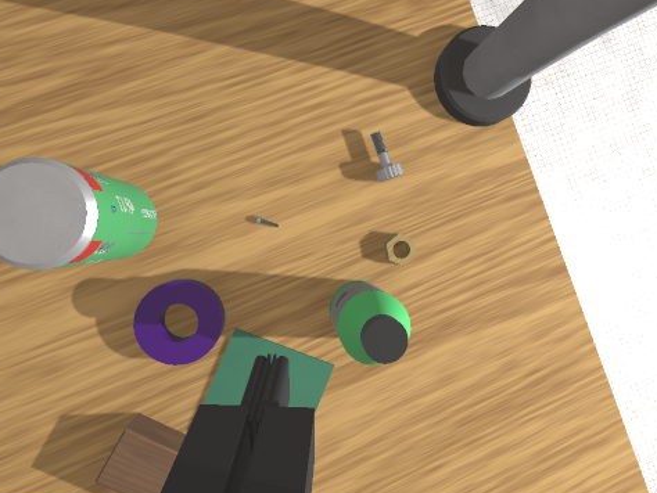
Along the viewing direction, how far away is the block at 142,459? In centimetres, please. -> ~35.4 cm
Give me the range from the camera to the spot at 190,96. In centimetres, please. -> ~38.0 cm
Verify: the bolt at 384,159 has smaller depth from the camera than the can at 60,215. (Y/N) -> N
Is the spot at 463,357 more distant from the camera than 70 cm? (Y/N) -> N
What depth would a depth sensor at the camera report for the nut at 406,255? In centimetres, please. -> ~39.0 cm
Q: distance between the can at 60,215 and the nut at 406,255? In centimetres, please. -> ~26.4 cm
